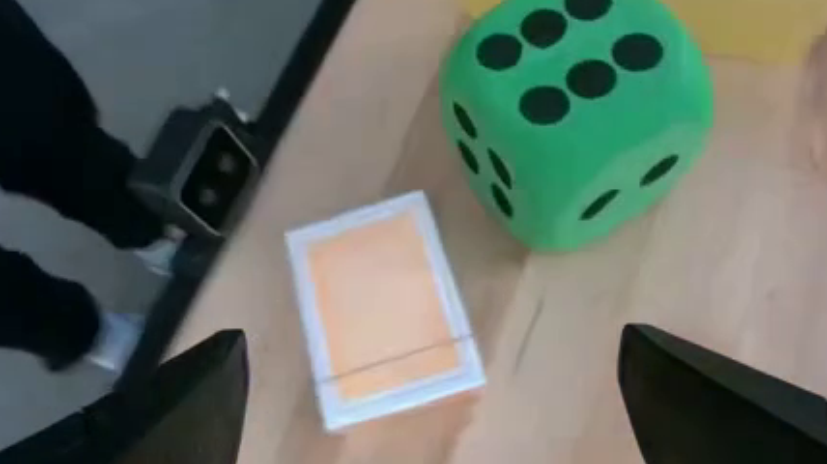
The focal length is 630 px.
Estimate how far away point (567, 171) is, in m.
0.214
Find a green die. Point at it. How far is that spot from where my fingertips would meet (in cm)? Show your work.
Where the fingertips would meet: pixel (448, 362), depth ~ 10.9 cm
Green die: pixel (574, 87), depth ~ 21.6 cm
Forward = object depth - fingertip depth = 21.6 - 10.9 = 10.7 cm
Right of the fingertips ~ 5.4 cm
Down from the fingertips ~ -7.6 cm
Total distance = sqrt(forward**2 + right**2 + down**2) = sqrt(10.7**2 + 5.4**2 + (-7.6)**2) = 14.2 cm
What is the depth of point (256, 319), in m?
0.292
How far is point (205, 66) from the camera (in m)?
1.490
